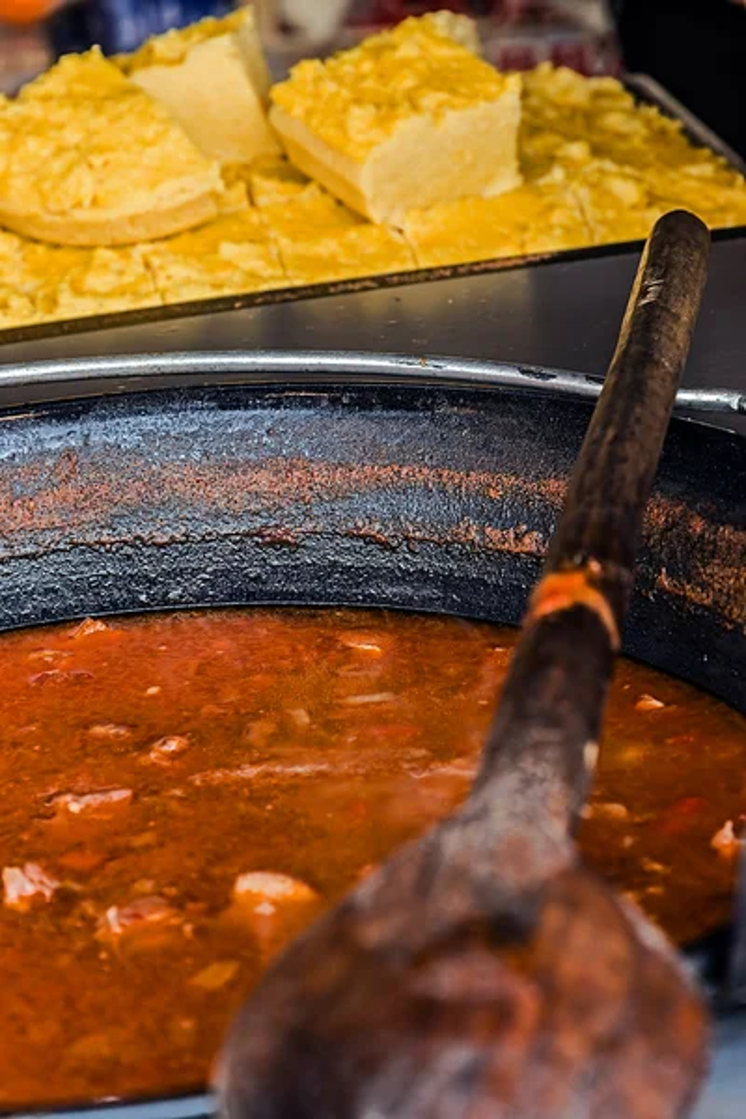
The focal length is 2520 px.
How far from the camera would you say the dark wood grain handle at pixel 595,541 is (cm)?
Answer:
About 90.4 cm from the camera.
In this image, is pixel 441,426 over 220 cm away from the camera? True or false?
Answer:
False.
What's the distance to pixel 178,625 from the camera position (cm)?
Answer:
The camera is 124.7 cm from pixel 178,625.
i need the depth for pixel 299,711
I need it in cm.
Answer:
Maybe 114.9 cm.
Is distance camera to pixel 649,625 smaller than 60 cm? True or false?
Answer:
False.
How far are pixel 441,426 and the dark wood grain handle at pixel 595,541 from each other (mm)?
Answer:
Estimated: 346 mm.
